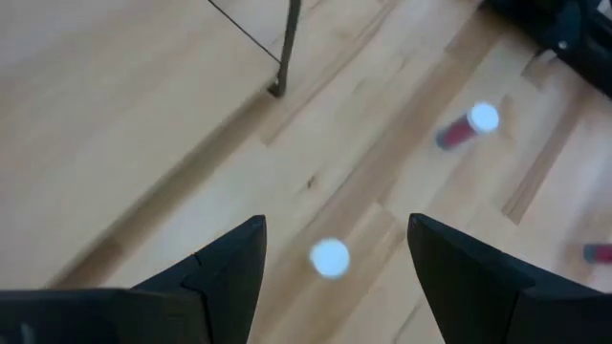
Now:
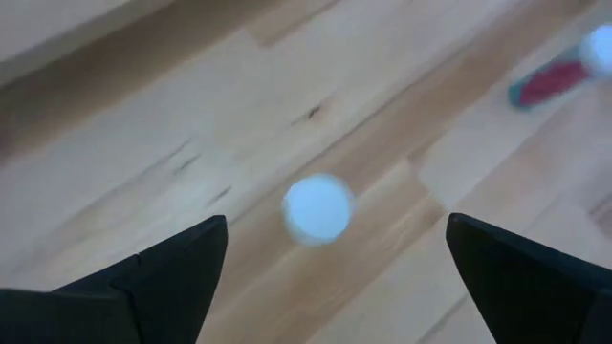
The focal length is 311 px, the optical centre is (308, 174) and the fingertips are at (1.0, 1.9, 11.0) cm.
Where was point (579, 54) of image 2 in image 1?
[468, 121]
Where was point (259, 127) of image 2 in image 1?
[277, 201]
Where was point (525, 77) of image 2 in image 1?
[447, 125]
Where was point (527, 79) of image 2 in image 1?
[448, 127]
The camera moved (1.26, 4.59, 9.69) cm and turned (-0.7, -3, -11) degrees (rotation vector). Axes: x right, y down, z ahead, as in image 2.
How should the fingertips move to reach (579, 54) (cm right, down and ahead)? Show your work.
In image 1: (468, 121)
Lens distortion: small
Corrected for the turn = (468, 121) rotated by (0.7, 3, 11) degrees = (497, 150)
Shift in y = 150 - 54 = 96 px
Pixels from centre = 150 - 174 = -24 px
Depth = (focal length * move down - pixels from centre * move ahead) / shift = (311 * 4.59 - (-24) * 9.69) / 96 = (1427.49 - (-232.56)) / 96 = 1660.05 / 96 = 17.3 cm
Right of the camera ~ 15.3 cm
Down from the camera ~ -6.8 cm
Offset = (right, down, depth) - fingertips = (15.3, -6.8, 17.3) - (1.0, 1.9, 11.0) = (14.3, -8.7, 6.3) cm
Between the fingers? no
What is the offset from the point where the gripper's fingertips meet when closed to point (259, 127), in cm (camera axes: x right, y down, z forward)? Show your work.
In image 1: (277, 201)
Lens distortion: small
Corrected for the turn = (277, 201) rotated by (0.7, 3, 11) degrees = (289, 192)
Shift in y = 192 - 127 = 65 px
Pixels from centre = 192 - 174 = 18 px
Depth = (focal length * move down - pixels from centre * move ahead) / shift = (311 * 4.59 - 18 * 9.69) / 65 = (1427.49 - 174.42) / 65 = 1253.07 / 65 = 19.3 cm
Right of the camera = (x - centre x) * depth / focal length = (259 - 308) * 19.3 / 311 = -3.0 cm
Down from the camera = (y - centre y) * depth / focal length = (127 - 174) * 19.3 / 311 = -2.9 cm
Offset = (right, down, depth) - fingertips = (-3.0, -2.9, 19.3) - (1.0, 1.9, 11.0) = (-4.0, -4.8, 8.3) cm
Between the fingers? no
